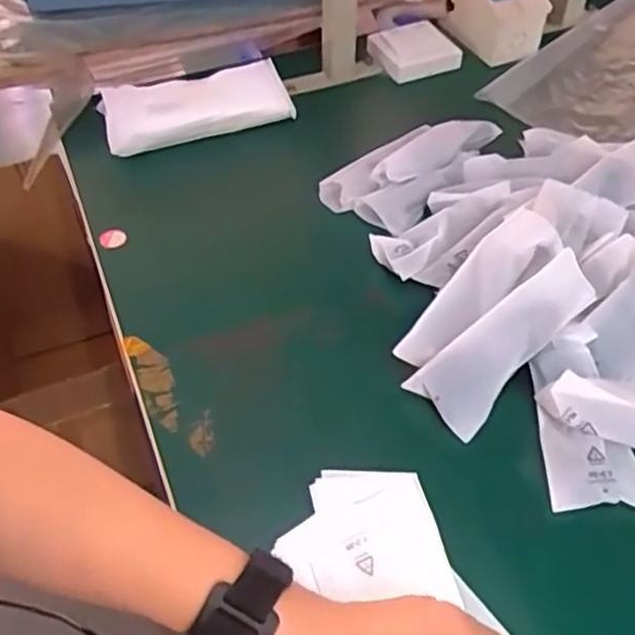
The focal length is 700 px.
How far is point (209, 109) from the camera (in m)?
0.750
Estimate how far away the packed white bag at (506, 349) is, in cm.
51.5
